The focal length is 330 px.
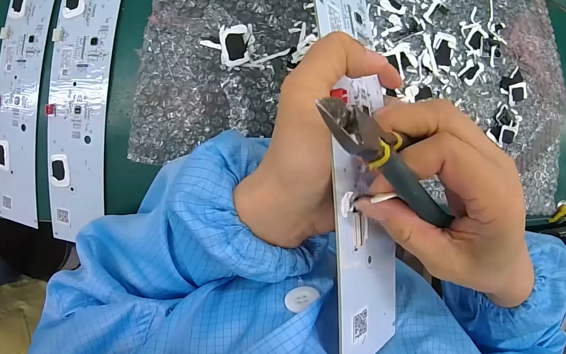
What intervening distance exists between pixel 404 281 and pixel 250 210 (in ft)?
0.457

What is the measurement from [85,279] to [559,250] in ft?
1.242

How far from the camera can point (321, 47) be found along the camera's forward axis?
14.2cm

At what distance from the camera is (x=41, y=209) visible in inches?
11.71

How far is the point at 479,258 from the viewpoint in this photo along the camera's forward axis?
0.459 feet

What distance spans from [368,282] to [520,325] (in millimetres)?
135

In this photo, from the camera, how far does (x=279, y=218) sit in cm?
16.8

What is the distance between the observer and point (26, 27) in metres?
0.238

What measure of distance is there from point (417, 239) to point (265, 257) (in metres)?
0.081

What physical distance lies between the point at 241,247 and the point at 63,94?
25.3 centimetres

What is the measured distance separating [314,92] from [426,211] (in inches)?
3.03

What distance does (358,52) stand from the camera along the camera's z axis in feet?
0.469

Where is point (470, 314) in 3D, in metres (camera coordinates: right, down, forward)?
(0.159, 0.113, 0.223)

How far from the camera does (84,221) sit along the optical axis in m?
0.300

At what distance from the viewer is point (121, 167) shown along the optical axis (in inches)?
11.58

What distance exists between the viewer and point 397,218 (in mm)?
148

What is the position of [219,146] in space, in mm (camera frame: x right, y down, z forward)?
(-36, -17, 184)

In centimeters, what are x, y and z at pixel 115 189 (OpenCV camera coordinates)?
(-17.0, 1.2, 30.1)
